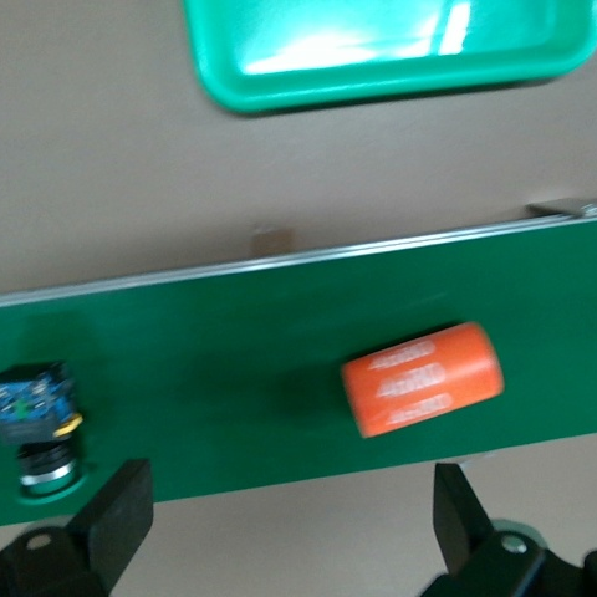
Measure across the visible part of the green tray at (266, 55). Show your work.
Real size: about 24.5 cm
Opposite edges: (193, 55), (590, 55)
Apparent size = 590 - 193 = 397 px
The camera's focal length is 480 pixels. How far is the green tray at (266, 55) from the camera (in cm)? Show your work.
Distance from the camera = focal length * real size / apparent size = 480 * 24.5 / 397 = 29.6 cm
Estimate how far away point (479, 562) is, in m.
0.099
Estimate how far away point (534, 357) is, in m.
0.307
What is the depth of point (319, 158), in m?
0.328
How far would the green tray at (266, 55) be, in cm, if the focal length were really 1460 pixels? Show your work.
Distance from the camera = focal length * real size / apparent size = 1460 * 24.5 / 397 = 90.1 cm
